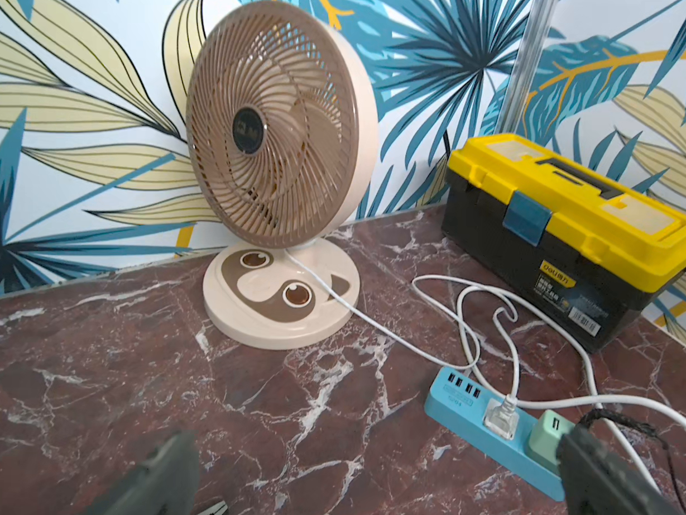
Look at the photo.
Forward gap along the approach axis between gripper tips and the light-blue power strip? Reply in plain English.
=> Approximately 0.227 m.
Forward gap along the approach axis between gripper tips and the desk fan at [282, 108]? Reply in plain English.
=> Approximately 0.310 m.
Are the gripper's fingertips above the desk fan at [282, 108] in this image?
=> No.
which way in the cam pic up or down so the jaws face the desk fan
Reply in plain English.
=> Go up.
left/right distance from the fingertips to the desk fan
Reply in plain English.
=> Best guess: 0.090 m to the left.
